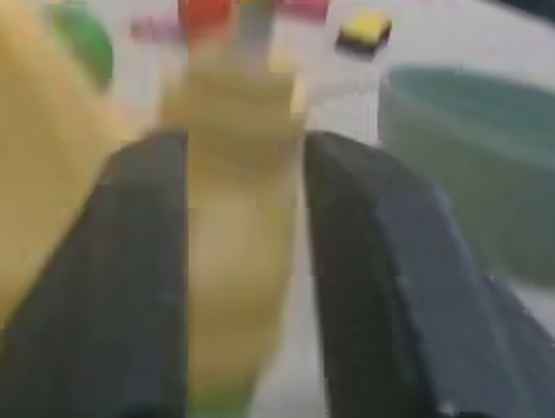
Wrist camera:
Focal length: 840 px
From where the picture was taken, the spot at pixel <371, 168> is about 8.4 centimeters away.
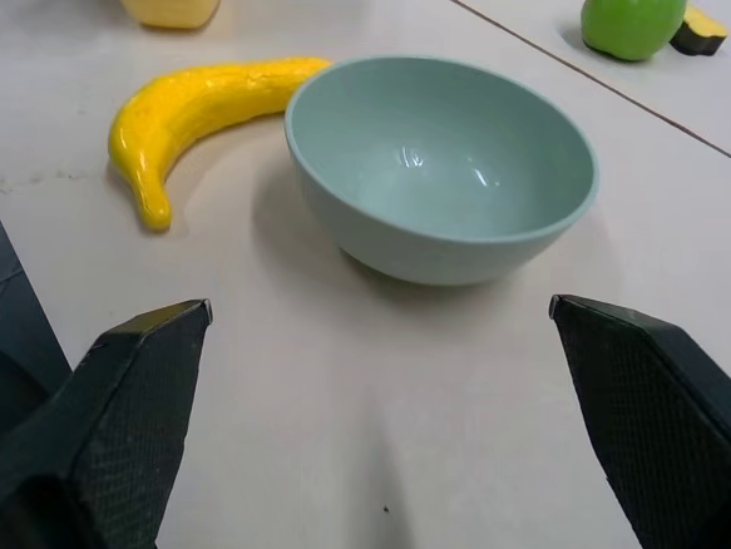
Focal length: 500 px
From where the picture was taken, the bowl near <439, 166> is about 26.6 centimeters away.
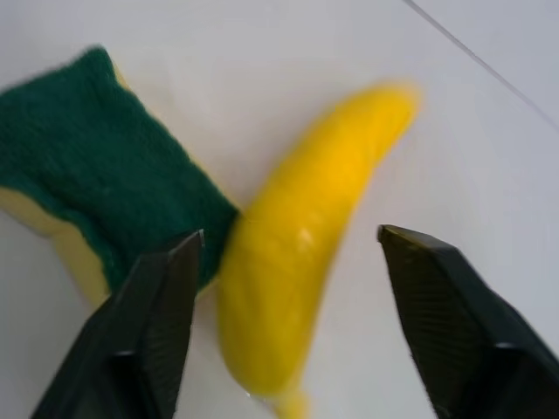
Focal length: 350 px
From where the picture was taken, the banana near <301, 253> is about 10.6 centimeters away.
